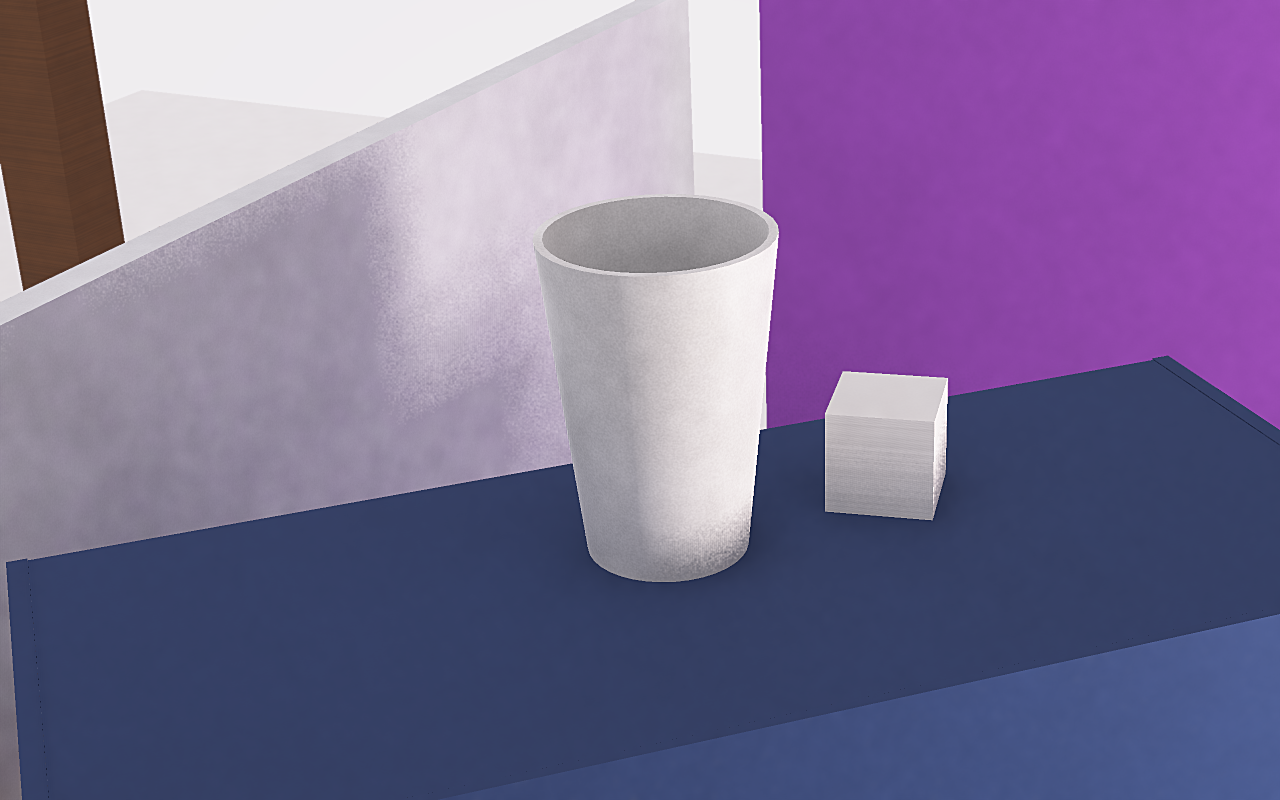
Range to pixel <20, 610>? Roughly is fine.
0.66m
Please compare pixel <484, 162> and the cup located at <661, 373> and say which is nearer to the camera.
the cup located at <661, 373>
What's the camera depth reading for pixel <1191, 34>? Roughly is fine.
1.18m
Tell me the distance from the camera to pixel <662, 145>. Roughly is fine.
1.35m
Find how much deeper pixel <556, 451> is than pixel <224, 485> in this image. Roughly is fine.
0.30m
